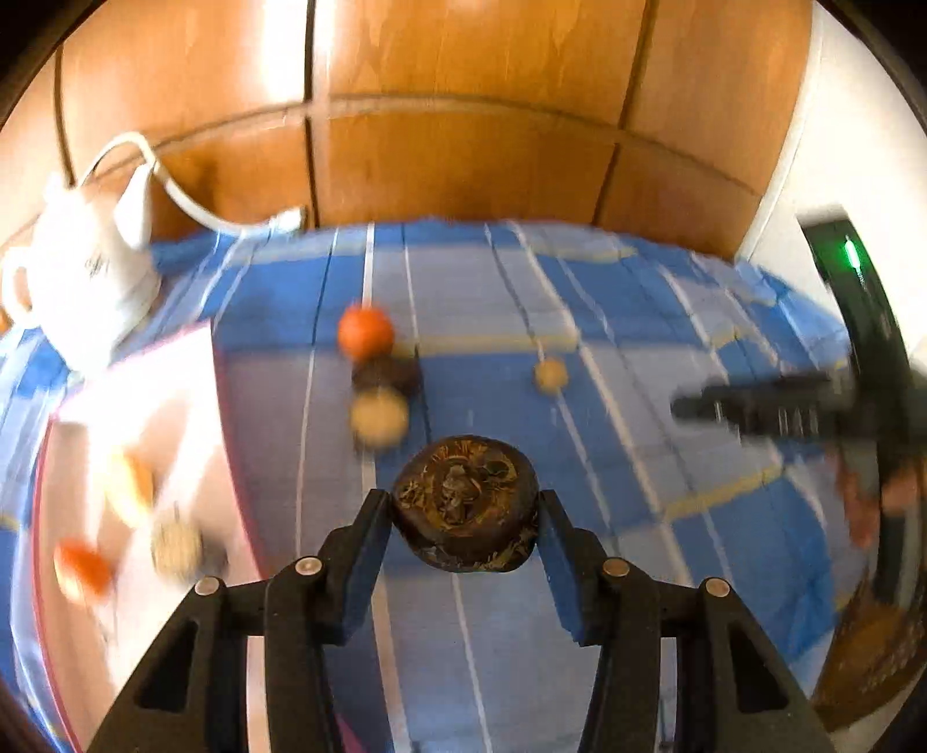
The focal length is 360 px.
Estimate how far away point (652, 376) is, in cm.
27.7
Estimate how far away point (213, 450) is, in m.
0.18
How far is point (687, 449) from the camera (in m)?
0.23
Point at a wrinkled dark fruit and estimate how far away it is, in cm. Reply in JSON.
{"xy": [464, 500], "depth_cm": 10.2}
